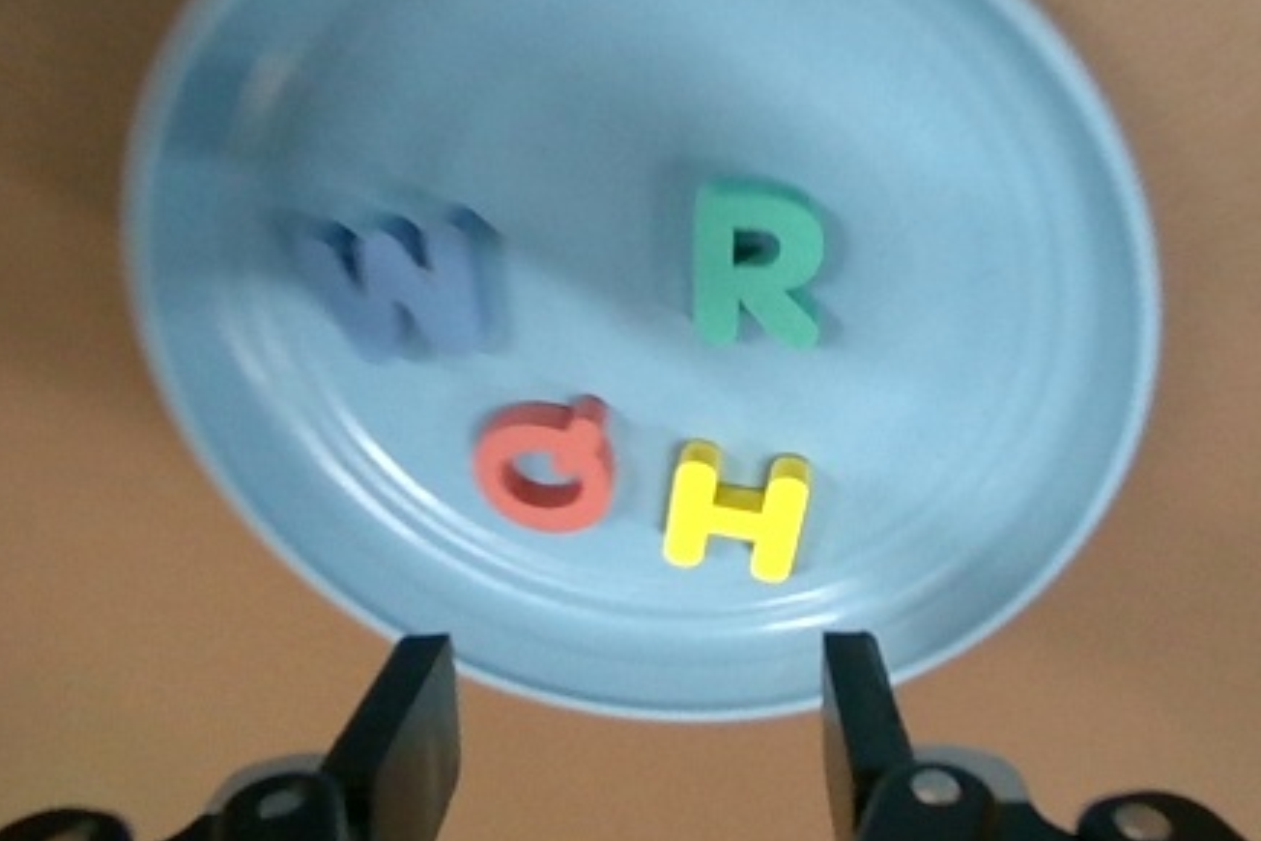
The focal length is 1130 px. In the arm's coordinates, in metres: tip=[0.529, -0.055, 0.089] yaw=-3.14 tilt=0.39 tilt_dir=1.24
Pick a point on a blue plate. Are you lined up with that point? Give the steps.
Blue plate: pixel (546, 21)
Spot straight below the gripper: (709, 363)
Offset right in the picture ≈ -0.030 m
Offset up in the picture ≈ 0.074 m
Picture right, in the arm's axes = (cos(yaw), sin(yaw)) = (cos(-3.14), sin(-3.14)) = (-1.000, -0.002)
Picture up, in the arm's axes = (-sin(yaw), cos(yaw)) = (0.002, -1.000)
Move = offset right × picture right + offset up × picture up = -0.030 × (-1.000, -0.002) + 0.074 × (0.002, -1.000) = (0.030, -0.074) m
Goal = tip + move = (0.529, -0.055) + (0.030, -0.074) = (0.559, -0.129) m
Length of the move = √(0.030² + (-0.074)²) = 0.080 m
Lined up (within 0.02 m)? 0.080 ≥ 0.02, so no
